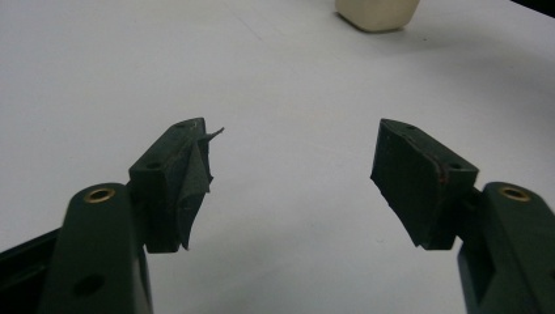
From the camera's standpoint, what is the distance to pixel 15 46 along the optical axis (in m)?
0.230

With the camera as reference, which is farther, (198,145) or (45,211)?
(45,211)

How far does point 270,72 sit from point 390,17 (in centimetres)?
18.0

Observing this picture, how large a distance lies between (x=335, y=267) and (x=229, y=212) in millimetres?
60

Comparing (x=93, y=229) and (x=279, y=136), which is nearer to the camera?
(x=93, y=229)

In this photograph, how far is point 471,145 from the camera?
0.216 m

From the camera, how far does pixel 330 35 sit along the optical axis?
32.1 centimetres

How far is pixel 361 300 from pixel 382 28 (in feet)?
1.028

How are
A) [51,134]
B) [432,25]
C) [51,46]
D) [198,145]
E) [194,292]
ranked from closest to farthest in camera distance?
[198,145] → [194,292] → [51,134] → [51,46] → [432,25]

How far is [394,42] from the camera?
329 mm

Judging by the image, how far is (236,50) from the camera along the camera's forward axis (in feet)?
0.891

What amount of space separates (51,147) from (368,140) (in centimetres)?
20.3

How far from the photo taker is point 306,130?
205 mm

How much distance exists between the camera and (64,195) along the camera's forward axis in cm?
14.6

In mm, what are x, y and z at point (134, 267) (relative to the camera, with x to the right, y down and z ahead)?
(-27, 21, 53)

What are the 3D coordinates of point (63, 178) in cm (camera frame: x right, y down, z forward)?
(-11.5, 1.2, 15.2)

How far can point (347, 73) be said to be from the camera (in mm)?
267

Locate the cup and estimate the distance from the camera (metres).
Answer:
[377,13], 0.316 metres
